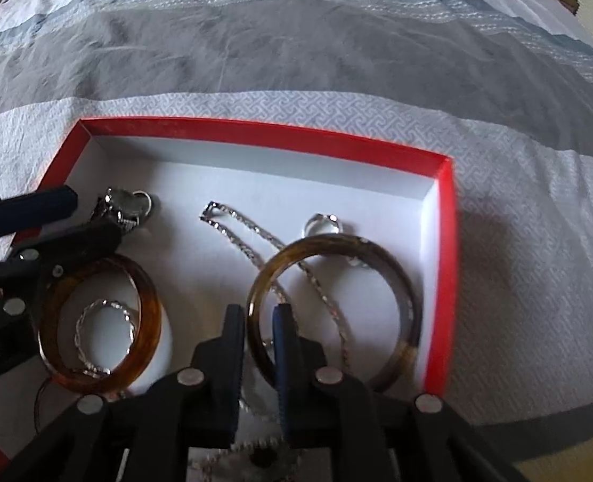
hey which is further back, pixel [362, 158] or pixel [64, 88] pixel [64, 88]
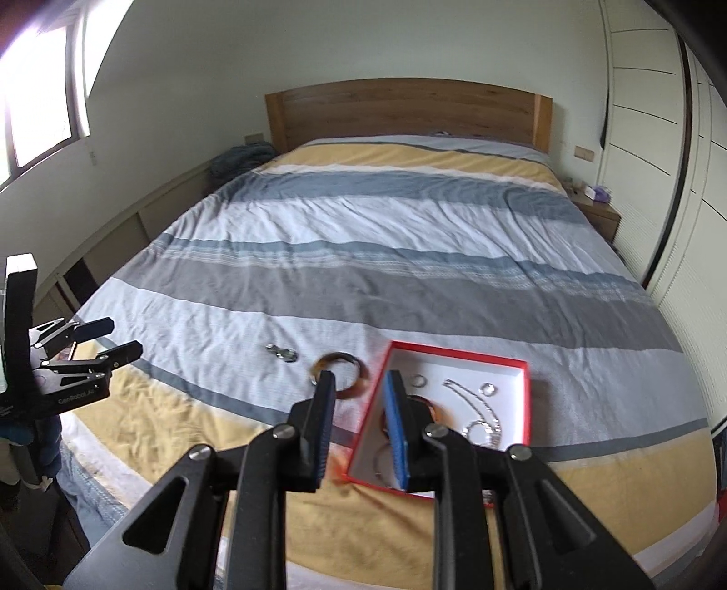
hey which is further back, pixel [402, 154] or pixel [475, 432] pixel [402, 154]
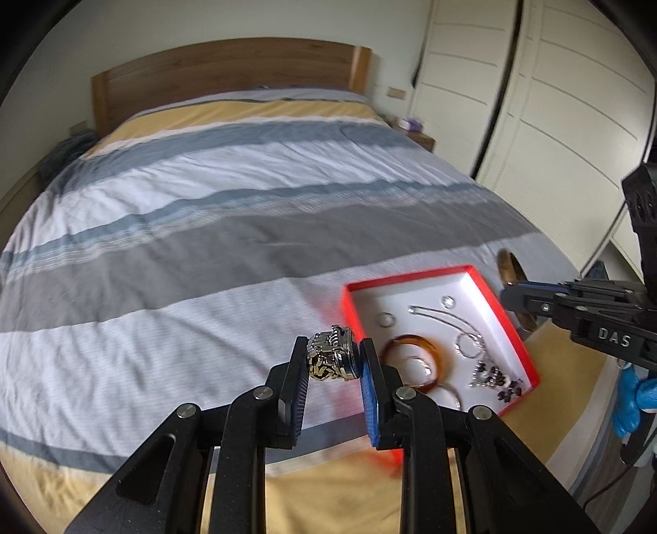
hey which is further back, pixel [180, 386] or pixel [465, 134] pixel [465, 134]
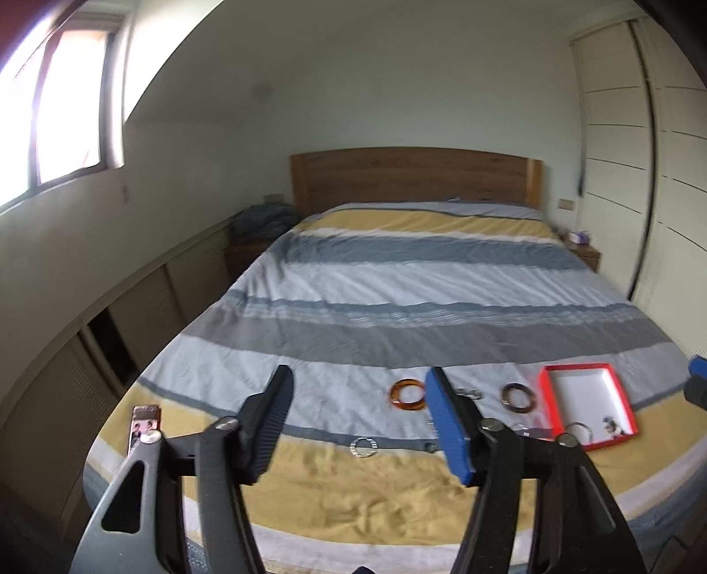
hey which is further back, pixel [159, 417] or pixel [382, 239] pixel [382, 239]
